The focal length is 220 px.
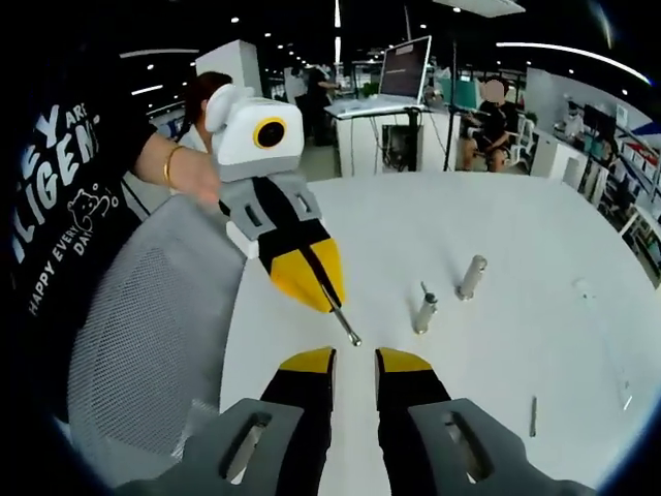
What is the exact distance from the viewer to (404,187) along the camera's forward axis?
48.5cm

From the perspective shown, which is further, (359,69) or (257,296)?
(359,69)

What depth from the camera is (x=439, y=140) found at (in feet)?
5.612

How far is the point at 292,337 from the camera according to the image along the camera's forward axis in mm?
241

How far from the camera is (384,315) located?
0.254 meters

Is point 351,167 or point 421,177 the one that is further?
point 351,167

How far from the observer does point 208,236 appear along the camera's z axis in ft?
0.972

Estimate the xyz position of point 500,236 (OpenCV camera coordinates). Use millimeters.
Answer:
(296, -30, 338)

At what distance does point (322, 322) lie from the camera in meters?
0.254

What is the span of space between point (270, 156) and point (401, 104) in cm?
53.4

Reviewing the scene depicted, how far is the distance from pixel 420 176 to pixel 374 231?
27.2cm

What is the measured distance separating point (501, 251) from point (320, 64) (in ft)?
13.662

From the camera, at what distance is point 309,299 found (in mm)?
131

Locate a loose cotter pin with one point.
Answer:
[534,416]

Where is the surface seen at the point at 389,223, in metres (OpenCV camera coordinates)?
(0.083, -0.051, 0.387)

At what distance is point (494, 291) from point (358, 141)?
188.7 centimetres

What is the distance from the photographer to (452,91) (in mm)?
1177

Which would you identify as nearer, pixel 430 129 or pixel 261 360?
pixel 261 360
